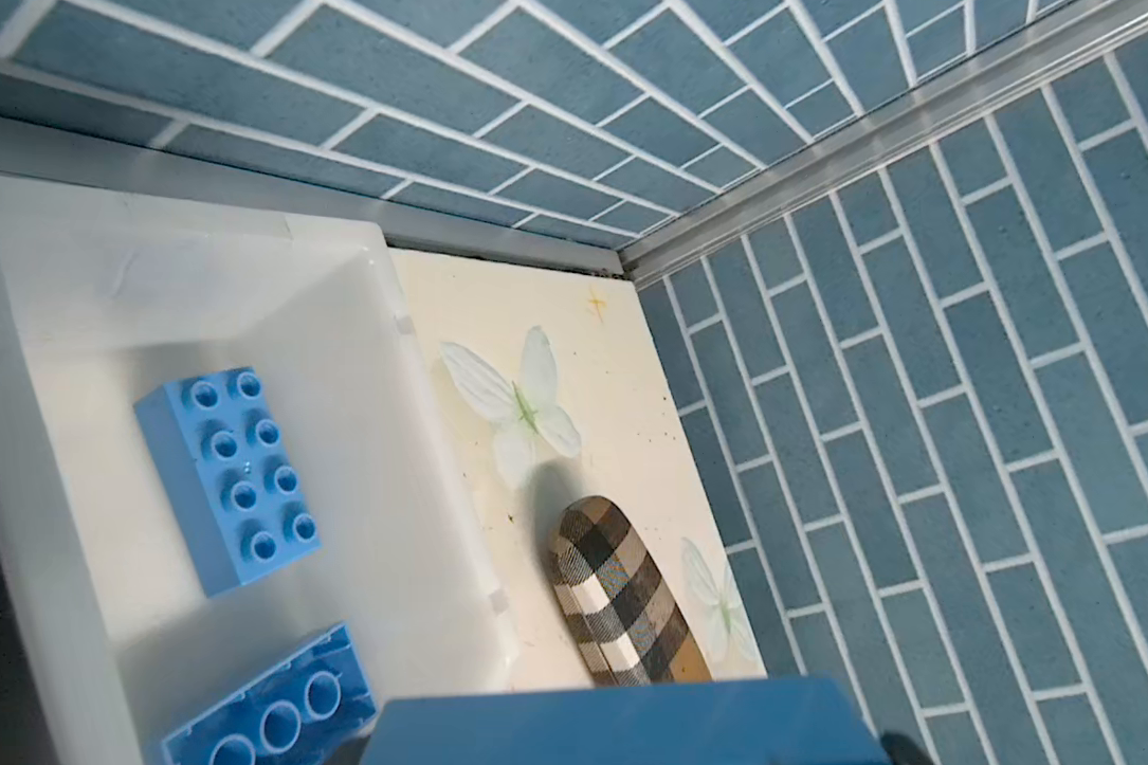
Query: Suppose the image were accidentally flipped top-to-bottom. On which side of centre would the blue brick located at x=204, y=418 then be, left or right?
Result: left
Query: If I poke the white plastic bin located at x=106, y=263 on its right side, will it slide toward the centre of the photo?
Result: no
